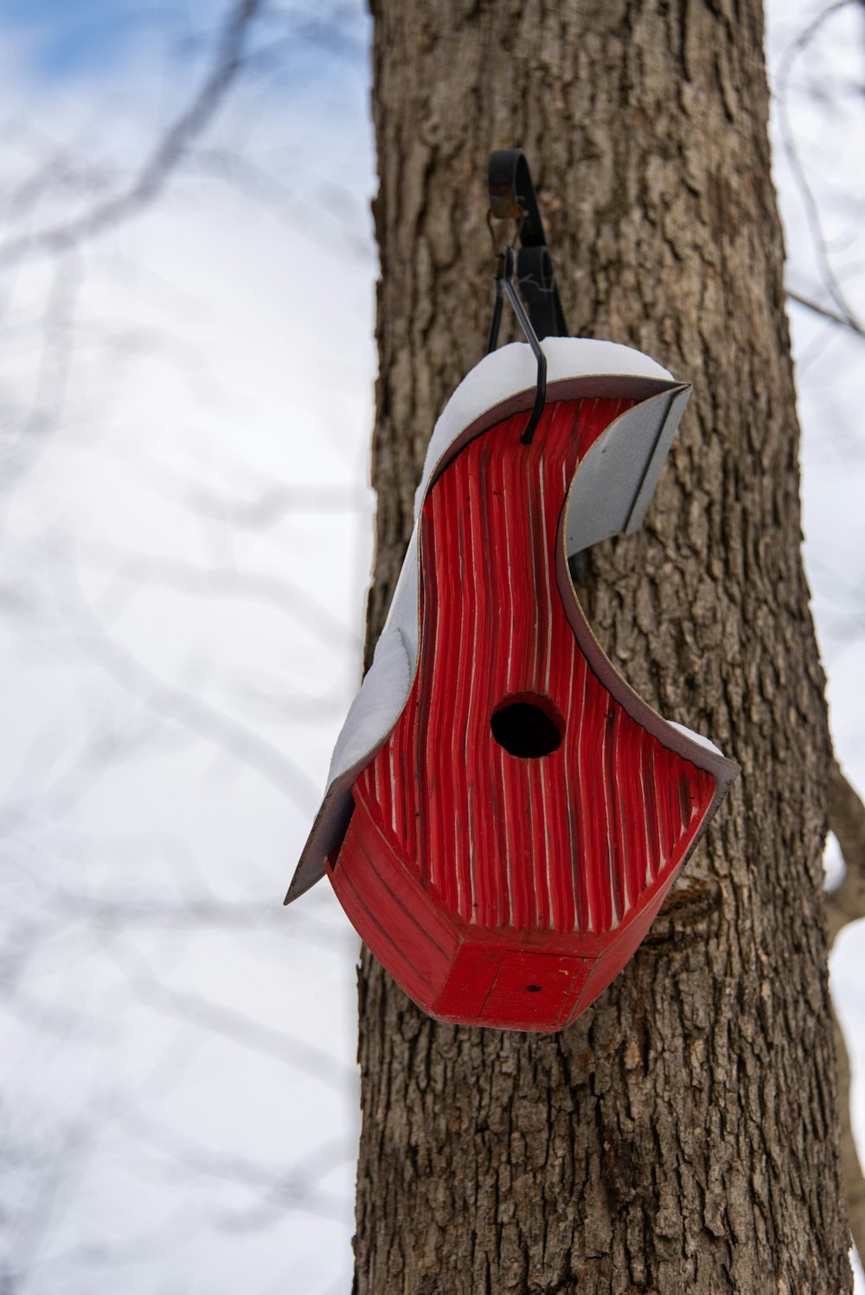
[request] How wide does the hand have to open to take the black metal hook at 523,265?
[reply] 1.2 inches.
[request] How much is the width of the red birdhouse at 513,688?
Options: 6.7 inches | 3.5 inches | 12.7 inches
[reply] 6.7 inches
